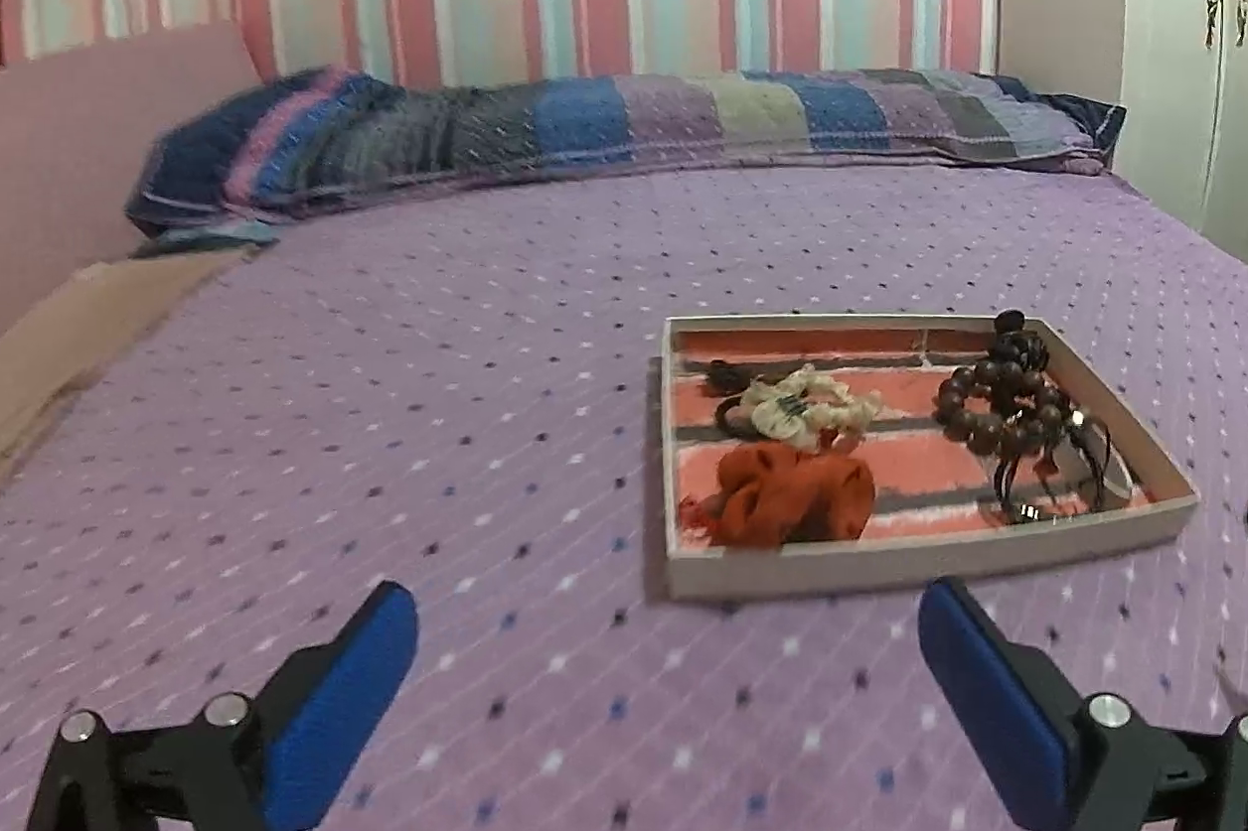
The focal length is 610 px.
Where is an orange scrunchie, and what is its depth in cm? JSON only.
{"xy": [781, 496], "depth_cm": 26.5}
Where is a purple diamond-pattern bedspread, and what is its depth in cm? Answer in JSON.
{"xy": [615, 810], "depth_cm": 19.9}
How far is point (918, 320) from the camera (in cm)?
46.9
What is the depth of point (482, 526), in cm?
33.9
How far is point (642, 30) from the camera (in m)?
1.452
